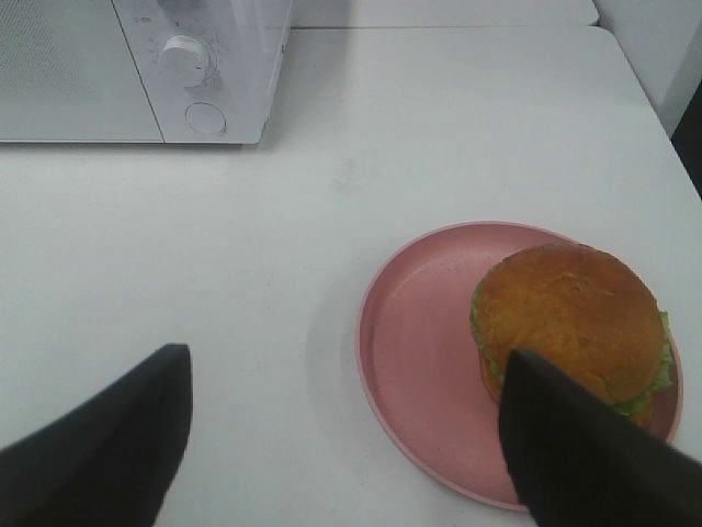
(1) First claim: the round button at (205, 118) is closer to the camera than the burger at (566, 302). Second claim: the burger at (566, 302) is closer to the camera than the round button at (205, 118). Which should be accepted, the first claim or the second claim?
Solution: the second claim
(2) Would the round button at (205, 118) have to shift right in the image to move horizontally toward the burger at (566, 302)?
Solution: yes
(3) To back away from the round button at (205, 118), should the gripper move toward the left or right side of the image?
Solution: right
